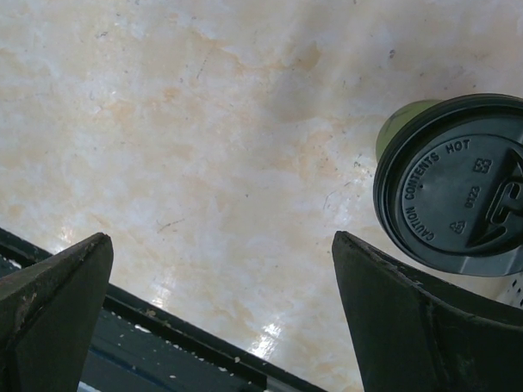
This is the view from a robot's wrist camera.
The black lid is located 12.3 cm from the end effector's fingertips.
